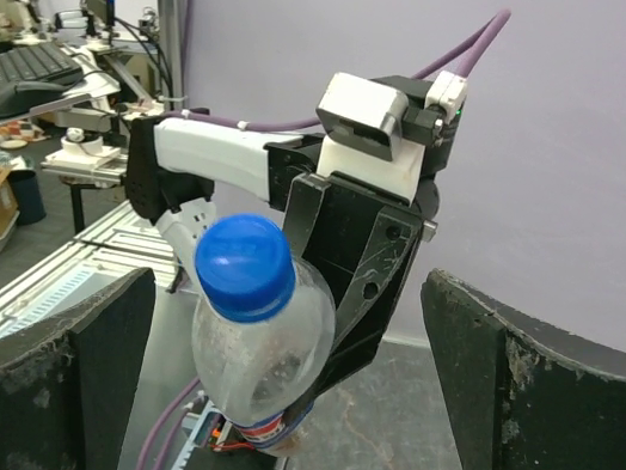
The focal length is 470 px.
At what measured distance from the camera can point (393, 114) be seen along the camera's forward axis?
22.7 cm

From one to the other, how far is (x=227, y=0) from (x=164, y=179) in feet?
1.084

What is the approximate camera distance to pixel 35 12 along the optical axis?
3.645m

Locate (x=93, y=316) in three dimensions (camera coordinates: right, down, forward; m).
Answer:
(-0.049, 0.018, 0.103)

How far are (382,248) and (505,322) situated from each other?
15.0 centimetres

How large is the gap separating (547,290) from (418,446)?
34.7 cm

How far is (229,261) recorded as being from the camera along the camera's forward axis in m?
0.138

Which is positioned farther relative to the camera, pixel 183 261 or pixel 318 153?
pixel 183 261

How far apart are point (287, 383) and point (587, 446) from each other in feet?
0.419

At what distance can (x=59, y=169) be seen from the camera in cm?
131.0

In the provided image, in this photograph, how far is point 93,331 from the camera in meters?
0.102

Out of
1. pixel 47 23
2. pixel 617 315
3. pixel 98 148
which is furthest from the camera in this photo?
pixel 47 23

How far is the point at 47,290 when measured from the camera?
845mm

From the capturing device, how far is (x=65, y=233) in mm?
2566

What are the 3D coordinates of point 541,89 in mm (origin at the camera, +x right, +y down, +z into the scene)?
(315, -201, 648)

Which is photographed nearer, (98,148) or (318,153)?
(318,153)

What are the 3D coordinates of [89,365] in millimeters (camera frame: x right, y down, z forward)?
(-48, 28, 99)

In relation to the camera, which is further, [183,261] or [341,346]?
[183,261]

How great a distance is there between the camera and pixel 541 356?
0.083 metres

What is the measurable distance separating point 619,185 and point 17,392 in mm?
789

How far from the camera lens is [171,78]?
0.727 m

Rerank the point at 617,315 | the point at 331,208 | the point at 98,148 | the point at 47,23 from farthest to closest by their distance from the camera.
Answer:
the point at 47,23, the point at 98,148, the point at 617,315, the point at 331,208

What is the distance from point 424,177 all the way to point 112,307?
26.1cm
